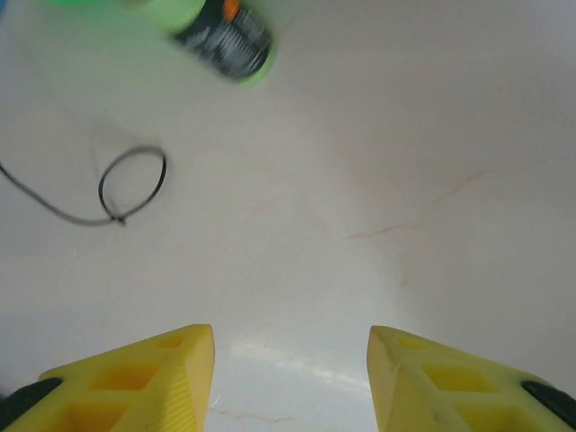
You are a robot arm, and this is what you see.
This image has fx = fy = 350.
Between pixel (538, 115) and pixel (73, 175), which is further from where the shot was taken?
pixel (73, 175)
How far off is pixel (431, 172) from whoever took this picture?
21.5 centimetres
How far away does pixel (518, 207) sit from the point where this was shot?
19.6 centimetres
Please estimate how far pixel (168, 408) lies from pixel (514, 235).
20.2 centimetres
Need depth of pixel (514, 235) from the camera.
19.7 centimetres
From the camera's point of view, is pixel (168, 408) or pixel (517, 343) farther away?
pixel (517, 343)
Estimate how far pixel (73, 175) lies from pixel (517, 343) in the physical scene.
37.9 centimetres
